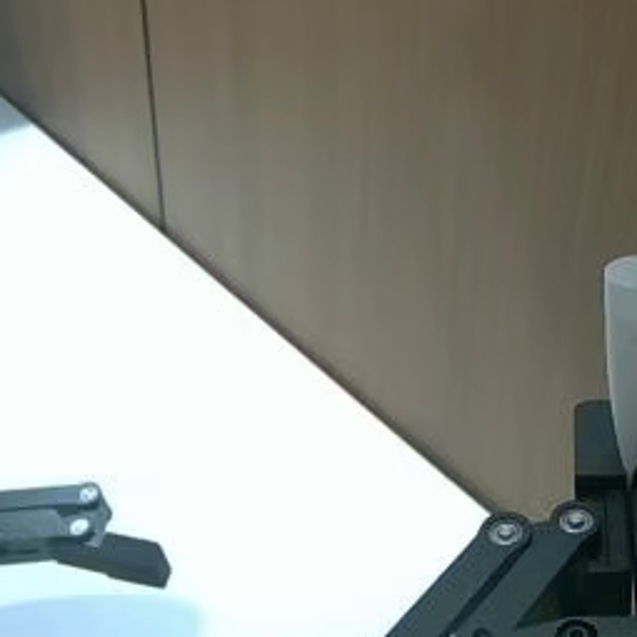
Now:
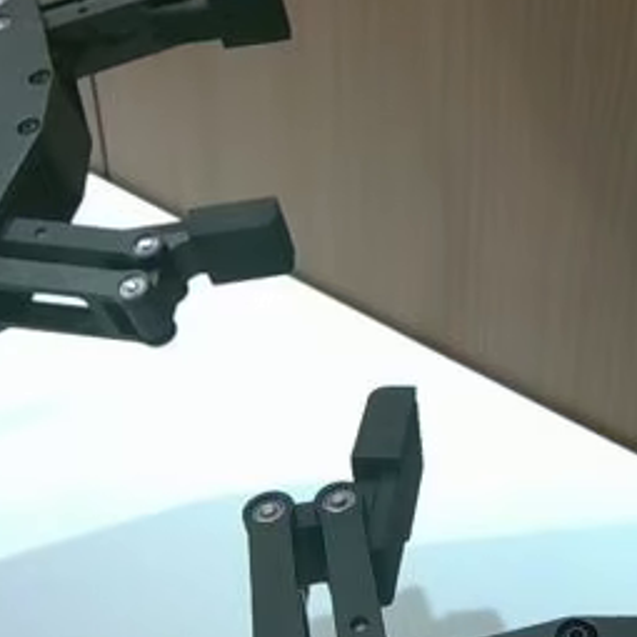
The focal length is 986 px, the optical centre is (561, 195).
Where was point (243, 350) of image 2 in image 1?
[255, 443]
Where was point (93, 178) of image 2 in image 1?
[150, 229]
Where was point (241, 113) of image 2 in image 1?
[279, 208]
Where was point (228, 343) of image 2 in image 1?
[242, 433]
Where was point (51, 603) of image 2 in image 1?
out of view
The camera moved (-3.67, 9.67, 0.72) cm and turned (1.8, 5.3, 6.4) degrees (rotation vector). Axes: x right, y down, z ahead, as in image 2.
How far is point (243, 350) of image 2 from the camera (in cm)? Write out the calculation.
Same point in image 1: (255, 443)
Lens distortion: small
Corrected for the turn = (255, 443) rotated by (-1.8, -5.3, -6.4) degrees = (182, 524)
Shift in y = 524 - 350 = 174 px
Pixels from centre = 524 - 195 = 329 px
Depth = (focal length * move down - pixels from centre * move ahead) / shift = (986 * 9.67 - 329 * 0.72) / 174 = (9534.62 - 236.88) / 174 = 9297.74 / 174 = 53.4 cm
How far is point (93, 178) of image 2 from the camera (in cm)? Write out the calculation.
Same point in image 1: (150, 229)
Lens distortion: small
Corrected for the turn = (150, 229) rotated by (-1.8, -5.3, -6.4) degrees = (46, 315)
Shift in y = 315 - 178 = 137 px
Pixels from centre = 315 - 195 = 120 px
Depth = (focal length * move down - pixels from centre * move ahead) / shift = (986 * 9.67 - 120 * 0.72) / 137 = (9534.62 - 86.4) / 137 = 9448.22 / 137 = 69.0 cm
